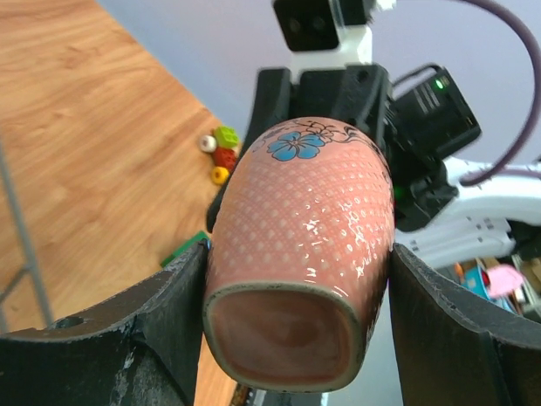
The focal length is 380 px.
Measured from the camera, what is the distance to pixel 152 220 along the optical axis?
50.8 cm

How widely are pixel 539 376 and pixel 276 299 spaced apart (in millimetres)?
72

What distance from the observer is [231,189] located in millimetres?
150

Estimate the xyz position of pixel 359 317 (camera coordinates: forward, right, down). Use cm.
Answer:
(10.9, 2.6, 3.4)

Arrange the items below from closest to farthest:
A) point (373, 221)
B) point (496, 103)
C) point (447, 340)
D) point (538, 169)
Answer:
point (447, 340), point (373, 221), point (538, 169), point (496, 103)

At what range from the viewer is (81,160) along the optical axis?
19.08 inches

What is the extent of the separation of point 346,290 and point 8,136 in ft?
1.512

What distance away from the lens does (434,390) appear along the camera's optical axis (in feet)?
0.285

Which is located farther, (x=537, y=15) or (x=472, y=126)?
(x=537, y=15)

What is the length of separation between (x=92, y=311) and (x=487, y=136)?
776 mm

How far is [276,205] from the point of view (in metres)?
0.126

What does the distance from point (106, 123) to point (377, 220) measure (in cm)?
50.3

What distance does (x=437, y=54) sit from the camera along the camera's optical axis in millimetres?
634

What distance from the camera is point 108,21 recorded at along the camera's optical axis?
0.668 meters

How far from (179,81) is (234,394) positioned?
1.765 feet

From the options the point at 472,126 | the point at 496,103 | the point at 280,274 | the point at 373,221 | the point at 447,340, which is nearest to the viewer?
the point at 447,340

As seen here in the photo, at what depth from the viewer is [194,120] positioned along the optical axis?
0.685 meters

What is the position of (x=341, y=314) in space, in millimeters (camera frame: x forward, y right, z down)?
(108, 21, 33)

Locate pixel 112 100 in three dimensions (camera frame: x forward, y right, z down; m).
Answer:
(0.575, -0.229, -0.150)

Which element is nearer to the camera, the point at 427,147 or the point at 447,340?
the point at 447,340

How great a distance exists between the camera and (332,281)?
0.108 m

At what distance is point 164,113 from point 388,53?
1.317ft

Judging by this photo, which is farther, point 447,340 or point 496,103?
point 496,103
